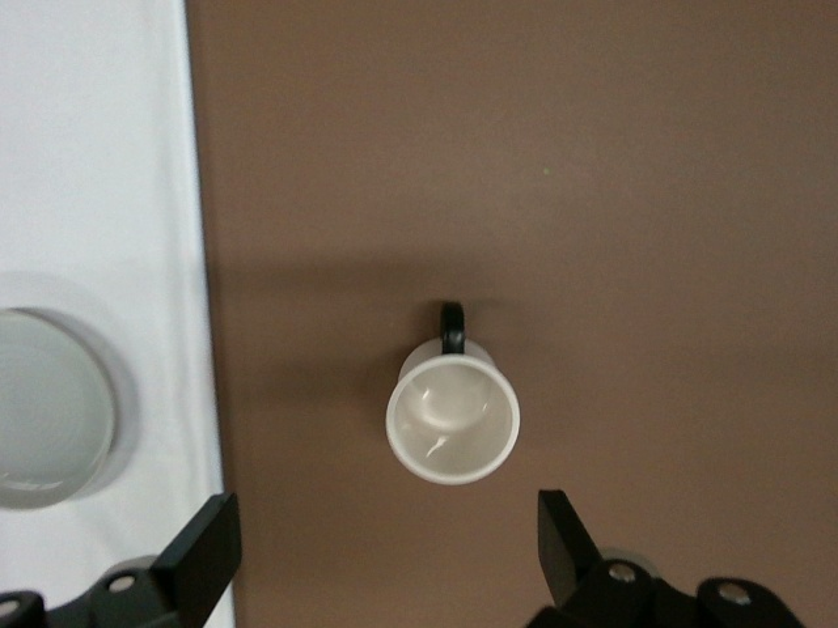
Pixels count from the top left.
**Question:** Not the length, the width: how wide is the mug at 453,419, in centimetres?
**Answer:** 9.3 cm.

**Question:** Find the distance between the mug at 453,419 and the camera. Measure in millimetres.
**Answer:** 440 mm.

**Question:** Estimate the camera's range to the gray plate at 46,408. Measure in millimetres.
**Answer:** 449 mm.

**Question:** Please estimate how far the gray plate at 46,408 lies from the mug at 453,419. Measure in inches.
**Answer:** 14.3 in.

